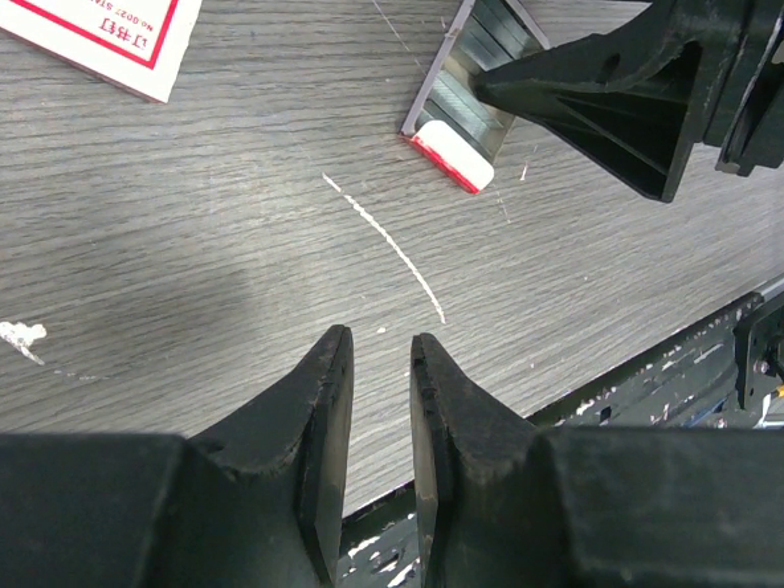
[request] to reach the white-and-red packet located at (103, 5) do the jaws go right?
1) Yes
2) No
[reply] 2
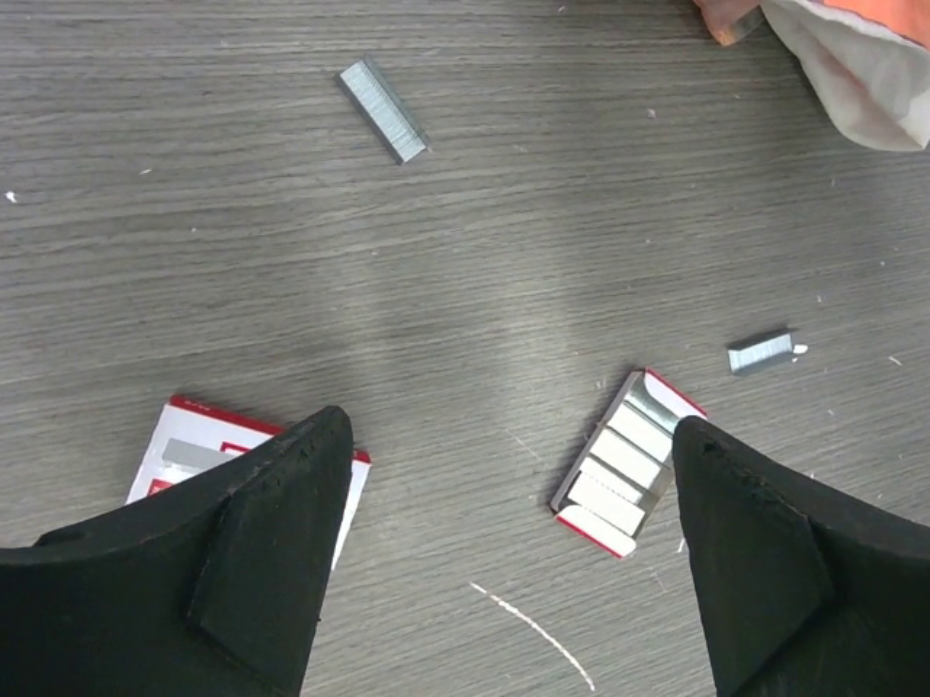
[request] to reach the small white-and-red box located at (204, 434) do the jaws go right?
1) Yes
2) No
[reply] 2
